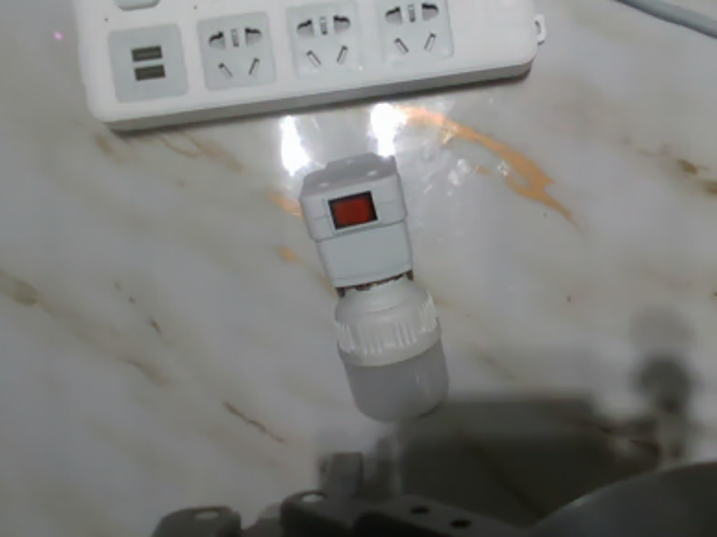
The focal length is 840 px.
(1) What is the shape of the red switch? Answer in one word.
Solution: Rectangular
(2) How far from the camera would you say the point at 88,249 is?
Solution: around 431 mm
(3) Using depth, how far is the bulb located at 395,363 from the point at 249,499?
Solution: around 118 mm
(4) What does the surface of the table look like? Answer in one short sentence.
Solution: It looks like pale marble with brown and orange veins.
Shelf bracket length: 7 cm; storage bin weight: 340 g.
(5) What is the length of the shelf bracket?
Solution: The shelf bracket is 7 cm long.
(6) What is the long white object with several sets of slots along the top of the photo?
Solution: It is a power strip.
